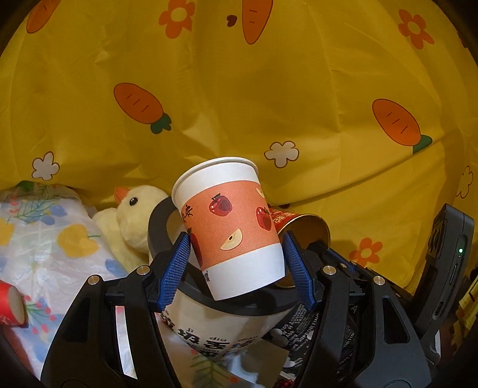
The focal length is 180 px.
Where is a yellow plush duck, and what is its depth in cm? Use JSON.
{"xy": [134, 212], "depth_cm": 28.6}
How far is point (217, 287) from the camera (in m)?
0.10
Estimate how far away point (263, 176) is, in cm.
35.8
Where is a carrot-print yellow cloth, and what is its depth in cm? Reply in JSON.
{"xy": [239, 89], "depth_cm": 30.8}
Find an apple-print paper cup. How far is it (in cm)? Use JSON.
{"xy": [229, 230], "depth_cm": 9.8}
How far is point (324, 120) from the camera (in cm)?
30.6
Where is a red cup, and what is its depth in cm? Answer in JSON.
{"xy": [302, 227], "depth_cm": 16.5}
